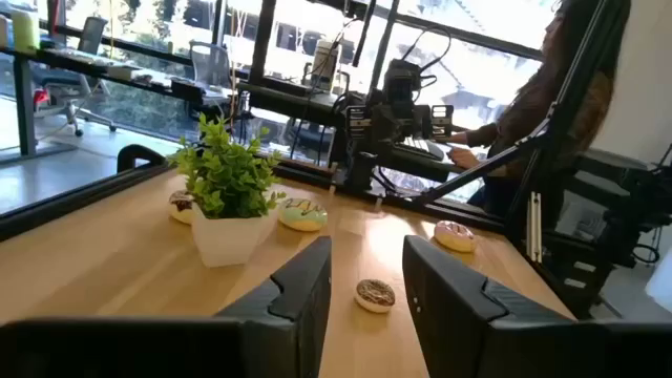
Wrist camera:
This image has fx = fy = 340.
How much is the width of the tiny brown donut near (374, 293)? Reply in plain English. roughly 5.1 cm
